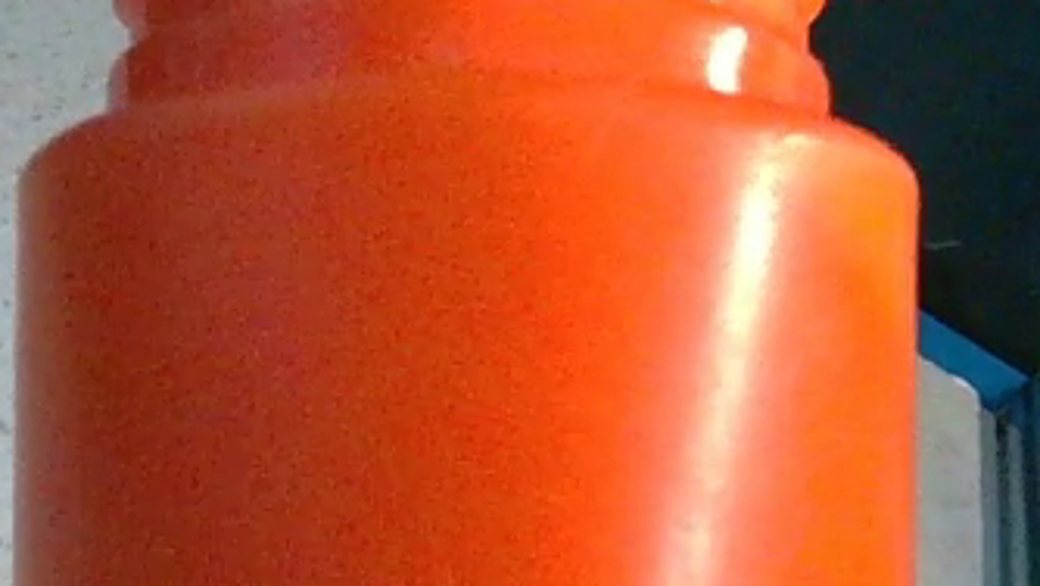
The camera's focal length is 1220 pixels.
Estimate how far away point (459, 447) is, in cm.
4.9
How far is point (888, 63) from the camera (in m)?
0.636
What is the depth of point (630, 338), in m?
0.050
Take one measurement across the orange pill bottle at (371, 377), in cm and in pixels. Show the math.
Physical size ≈ 4.3 cm
Opposite edges: (18, 374), (912, 384)
Apparent size = √((912 − 18)² + (384 − 374)²) = 894 px
